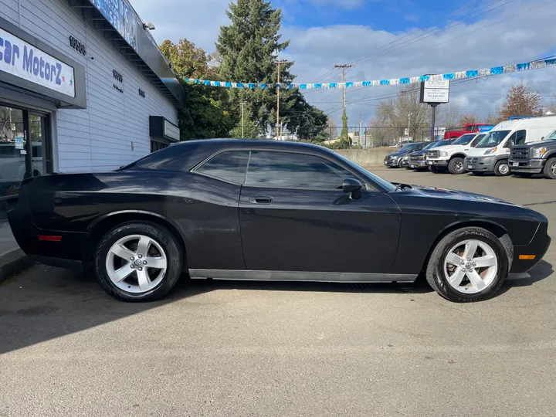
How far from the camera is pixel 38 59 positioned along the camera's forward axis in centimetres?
709

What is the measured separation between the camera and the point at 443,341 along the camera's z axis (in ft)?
11.0

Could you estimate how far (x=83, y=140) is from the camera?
10.4m

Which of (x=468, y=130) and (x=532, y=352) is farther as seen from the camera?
(x=468, y=130)

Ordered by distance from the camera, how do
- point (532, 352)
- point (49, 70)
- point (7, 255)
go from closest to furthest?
point (532, 352)
point (7, 255)
point (49, 70)

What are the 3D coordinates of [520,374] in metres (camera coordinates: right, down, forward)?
(1.66, 1.14, 2.88)

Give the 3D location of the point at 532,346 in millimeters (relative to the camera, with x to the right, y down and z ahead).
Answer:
(1998, 1082, 3303)

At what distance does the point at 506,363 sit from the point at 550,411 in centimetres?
56

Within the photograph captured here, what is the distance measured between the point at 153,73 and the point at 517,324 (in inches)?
637

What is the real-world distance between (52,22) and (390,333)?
8.85 meters

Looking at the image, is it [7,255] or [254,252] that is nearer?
[254,252]

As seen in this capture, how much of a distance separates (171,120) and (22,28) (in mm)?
18607

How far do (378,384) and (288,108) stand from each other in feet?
158

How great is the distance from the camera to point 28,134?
8.06 meters

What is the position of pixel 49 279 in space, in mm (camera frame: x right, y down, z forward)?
(-2584, 806, 4746)

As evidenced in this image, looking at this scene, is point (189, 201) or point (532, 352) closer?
point (532, 352)

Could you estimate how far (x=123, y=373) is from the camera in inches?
111

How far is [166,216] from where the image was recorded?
4.04 m

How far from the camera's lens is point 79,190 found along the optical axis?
4.08 m

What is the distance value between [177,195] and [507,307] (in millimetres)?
3371

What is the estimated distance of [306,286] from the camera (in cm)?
459

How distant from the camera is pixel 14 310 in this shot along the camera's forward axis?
387cm

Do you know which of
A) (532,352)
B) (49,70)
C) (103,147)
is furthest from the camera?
(103,147)
